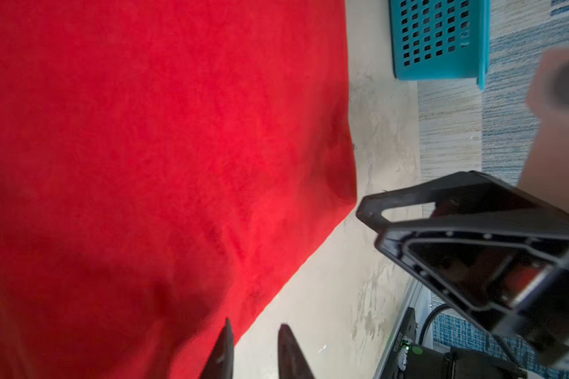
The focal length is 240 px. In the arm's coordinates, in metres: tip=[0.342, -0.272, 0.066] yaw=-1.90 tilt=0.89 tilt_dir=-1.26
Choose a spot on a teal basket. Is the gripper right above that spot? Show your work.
Teal basket: pixel (440, 19)
Going straight down, the gripper lands at: (205, 310)
Gap right in the picture ≈ 0.324 m
Gap up in the picture ≈ 0.270 m
Picture right, in the arm's axes = (cos(yaw), sin(yaw)) = (cos(-1.90), sin(-1.90)) = (-0.323, -0.946)
Picture up, in the arm's axes = (-sin(yaw), cos(yaw)) = (0.946, -0.323)
Move = gap right · picture right + gap up · picture up = 0.324 · (-0.323, -0.946) + 0.270 · (0.946, -0.323) = (0.151, -0.394) m
Goal = tip + move = (0.342, -0.272) + (0.151, -0.394) = (0.493, -0.666) m
Length of the move = √(0.151² + (-0.394)²) = 0.422 m
Lined up (within 0.02 m)? 0.422 ≥ 0.02, so no
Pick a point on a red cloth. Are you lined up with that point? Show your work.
Red cloth: pixel (140, 172)
Going straight down, the gripper lands at: (205, 310)
Gap right in the picture ≈ -0.032 m
Gap up in the picture ≈ 0.060 m
Picture right, in the arm's axes = (cos(yaw), sin(yaw)) = (cos(-1.90), sin(-1.90)) = (-0.323, -0.946)
Picture up, in the arm's axes = (-sin(yaw), cos(yaw)) = (0.946, -0.323)
Move = gap right · picture right + gap up · picture up = -0.032 · (-0.323, -0.946) + 0.060 · (0.946, -0.323) = (0.067, 0.011) m
Goal = tip + move = (0.342, -0.272) + (0.067, 0.011) = (0.409, -0.261) m
Length of the move = √(0.067² + 0.011²) = 0.068 m
Lined up (within 0.02 m)? 0.068 ≥ 0.02, so no
